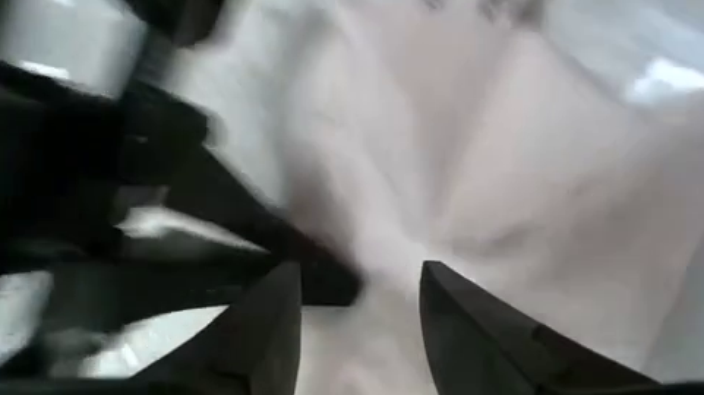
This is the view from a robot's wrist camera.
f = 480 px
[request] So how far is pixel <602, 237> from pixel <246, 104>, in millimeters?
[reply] It comes to 138 mm.
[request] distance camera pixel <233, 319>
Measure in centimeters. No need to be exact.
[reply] Roughly 7 cm.
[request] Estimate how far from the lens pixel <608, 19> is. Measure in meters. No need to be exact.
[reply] Roughly 0.12 m from the viewpoint.
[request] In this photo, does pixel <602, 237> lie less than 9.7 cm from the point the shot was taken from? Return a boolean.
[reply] false
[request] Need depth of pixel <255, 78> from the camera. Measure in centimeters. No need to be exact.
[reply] 19 cm or so.
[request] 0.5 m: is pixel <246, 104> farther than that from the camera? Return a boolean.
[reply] false
